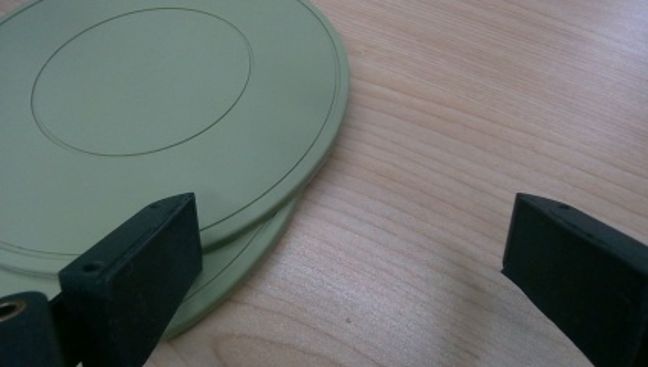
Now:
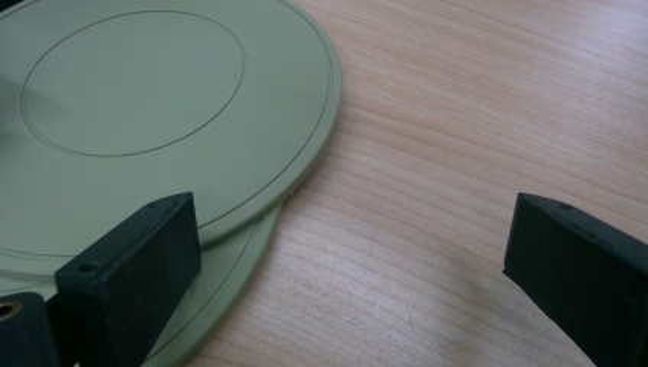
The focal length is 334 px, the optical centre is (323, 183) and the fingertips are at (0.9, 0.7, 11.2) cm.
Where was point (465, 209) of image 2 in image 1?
[481, 182]
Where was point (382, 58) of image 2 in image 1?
[404, 40]
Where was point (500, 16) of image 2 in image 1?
[522, 1]
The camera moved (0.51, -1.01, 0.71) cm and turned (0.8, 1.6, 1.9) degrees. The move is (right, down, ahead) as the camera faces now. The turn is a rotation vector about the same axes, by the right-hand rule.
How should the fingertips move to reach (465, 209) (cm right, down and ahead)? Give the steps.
In image 1: (481, 182)
Lens distortion: small
With the camera's turn undone = (481, 182) rotated by (-0.8, -1.6, -1.9) degrees = (470, 182)
Shift in y = 182 - 209 = -27 px
Pixels from centre = 182 - 183 = -1 px
Depth = (focal length * move down - pixels from centre * move ahead) / shift = (334 * (-1.01) - (-1) * 0.71) / (-27) = (-337.34 - (-0.71)) / (-27) = -336.63 / (-27) = 12.5 cm
Right of the camera = (x - centre x) * depth / focal length = (465 - 323) * 12.5 / 334 = 5.3 cm
Down from the camera = (y - centre y) * depth / focal length = (209 - 183) * 12.5 / 334 = 1.0 cm
From the fingertips = (right, down, depth) - fingertips = (5.3, 1.0, 12.5) - (0.9, 0.7, 11.2) = (4.4, 0.3, 1.3) cm
Between the fingers? maybe
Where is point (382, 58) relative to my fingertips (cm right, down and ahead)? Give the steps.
In image 1: (404, 40)
Lens distortion: small
With the camera's turn undone = (404, 40) rotated by (-0.8, -1.6, -1.9) degrees = (389, 44)
Shift in y = 44 - 58 = -14 px
Pixels from centre = 44 - 183 = -139 px
Depth = (focal length * move down - pixels from centre * move ahead) / shift = (334 * (-1.01) - (-139) * 0.71) / (-14) = (-337.34 - (-98.69)) / (-14) = -238.65 / (-14) = 17.0 cm
Right of the camera = (x - centre x) * depth / focal length = (382 - 323) * 17.0 / 334 = 3.0 cm
Down from the camera = (y - centre y) * depth / focal length = (58 - 183) * 17.0 / 334 = -6.4 cm
From the fingertips = (right, down, depth) - fingertips = (3.0, -6.4, 17.0) - (0.9, 0.7, 11.2) = (2.1, -7.1, 5.8) cm
Between the fingers? no
